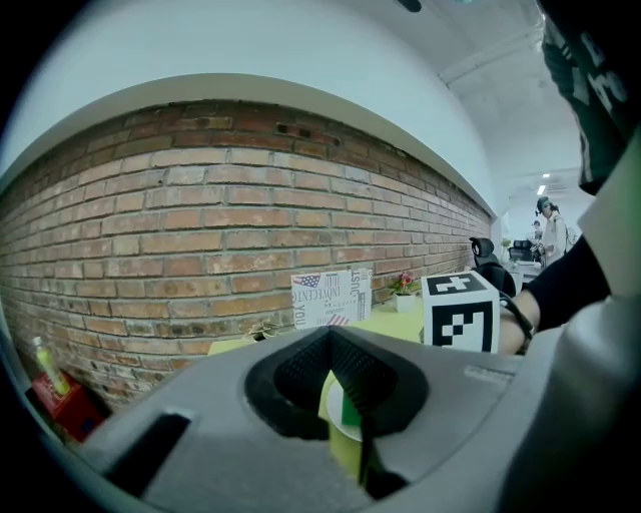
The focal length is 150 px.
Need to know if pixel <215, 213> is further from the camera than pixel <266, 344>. yes
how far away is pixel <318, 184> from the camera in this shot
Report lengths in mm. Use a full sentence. Pixel <318, 184> lies at roughly 451 mm from the camera.
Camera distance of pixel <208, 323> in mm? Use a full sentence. Pixel <208, 323> lies at roughly 329 mm from the camera.
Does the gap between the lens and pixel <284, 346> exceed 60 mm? yes
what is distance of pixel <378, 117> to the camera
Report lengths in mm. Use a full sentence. In camera coordinates, pixel <378, 117> has a depth of 385 mm.
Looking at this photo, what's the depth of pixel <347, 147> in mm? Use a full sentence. From the lens, pixel <347, 147> is about 488 mm away.
